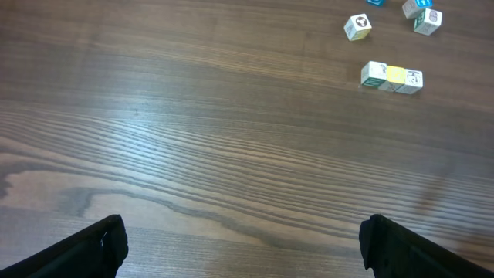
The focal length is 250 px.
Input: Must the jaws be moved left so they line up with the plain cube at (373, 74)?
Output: No.
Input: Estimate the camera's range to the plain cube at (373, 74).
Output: 16.0 inches.
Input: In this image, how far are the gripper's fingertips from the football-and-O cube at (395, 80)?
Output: 16.4 inches.
